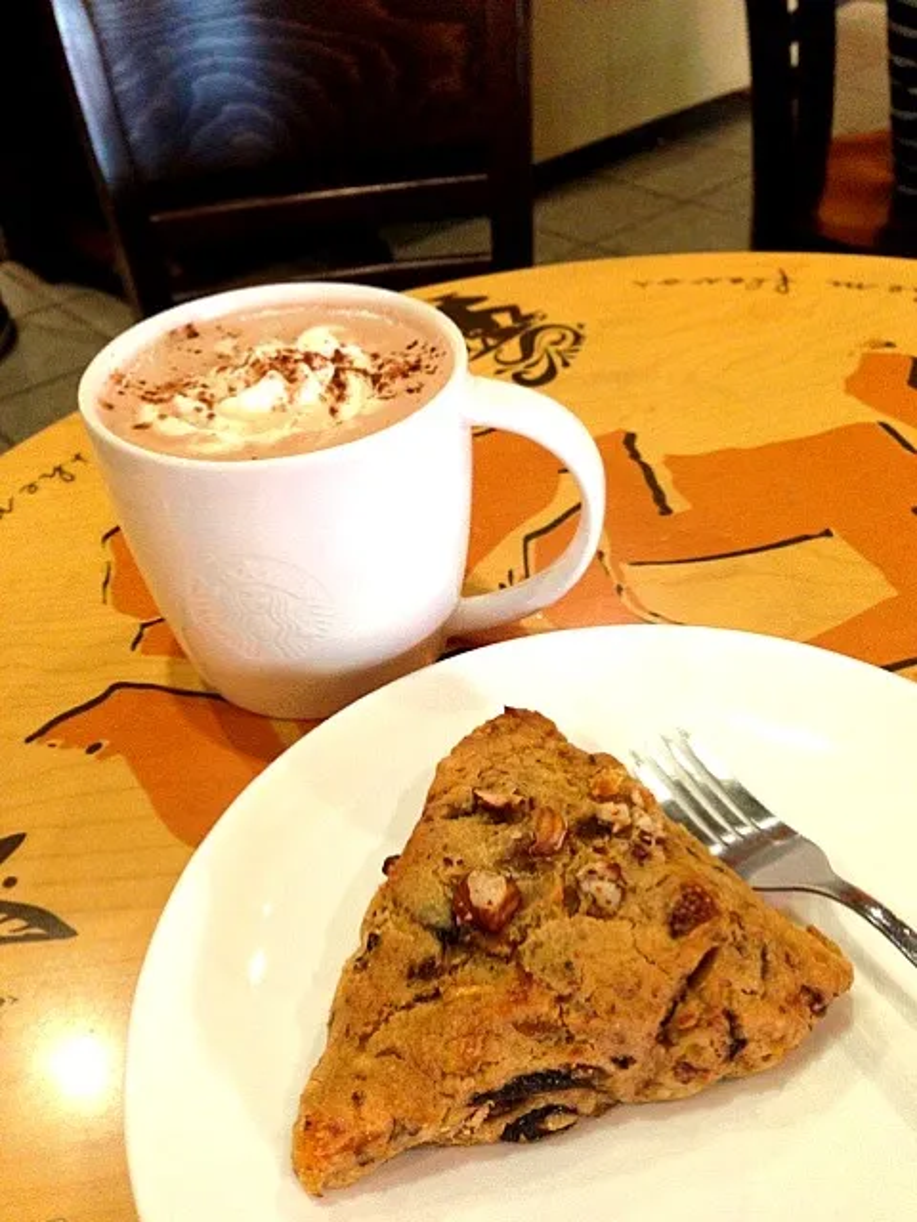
In this image, the depth of the mug handle at [574, 461] is roughly 46 cm.
The distance from the camera to the white ceramic mug is 43 cm.
The estimated distance from the whipped cream at [272, 392] to the spot at [117, 860] is 12 cm.
Measured from the camera, the farther of the hot chocolate drink and the triangular scone is the hot chocolate drink.
Of the two, the spot at [663, 518] and the whipped cream, the farther is the spot at [663, 518].
